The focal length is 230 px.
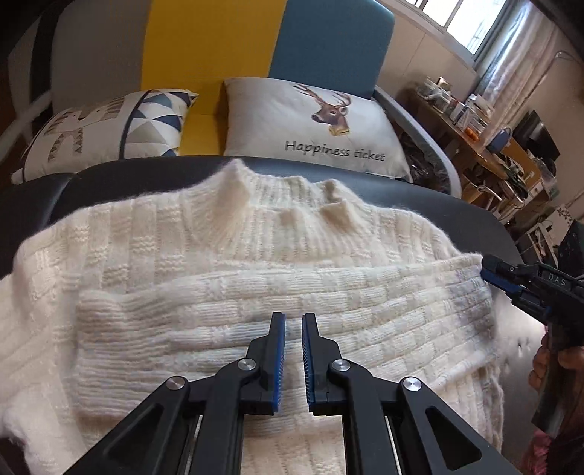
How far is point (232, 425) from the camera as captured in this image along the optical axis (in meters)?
0.043

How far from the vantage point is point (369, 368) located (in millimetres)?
127

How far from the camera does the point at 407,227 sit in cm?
21.8

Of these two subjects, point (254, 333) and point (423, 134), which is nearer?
point (254, 333)

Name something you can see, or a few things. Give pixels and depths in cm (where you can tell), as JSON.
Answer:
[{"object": "cream knitted sweater", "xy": [217, 279], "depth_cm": 13.3}, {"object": "cluttered wooden desk", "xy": [478, 147]}]

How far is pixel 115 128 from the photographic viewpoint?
0.335 metres

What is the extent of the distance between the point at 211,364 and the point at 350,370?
73 millimetres

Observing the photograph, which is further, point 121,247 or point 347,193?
point 347,193

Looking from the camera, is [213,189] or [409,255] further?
[409,255]

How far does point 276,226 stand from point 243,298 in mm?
63

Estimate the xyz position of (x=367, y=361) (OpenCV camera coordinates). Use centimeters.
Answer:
(4.9, 7.9, 12.9)

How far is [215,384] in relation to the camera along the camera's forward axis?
2.33 inches

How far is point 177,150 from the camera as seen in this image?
1.366 feet

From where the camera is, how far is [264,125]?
469mm

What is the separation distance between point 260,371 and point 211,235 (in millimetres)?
103

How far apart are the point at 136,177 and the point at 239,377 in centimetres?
20.8

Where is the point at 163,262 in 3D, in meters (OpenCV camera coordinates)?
(-0.083, 0.015, 0.131)

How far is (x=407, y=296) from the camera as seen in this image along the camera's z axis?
0.169 m
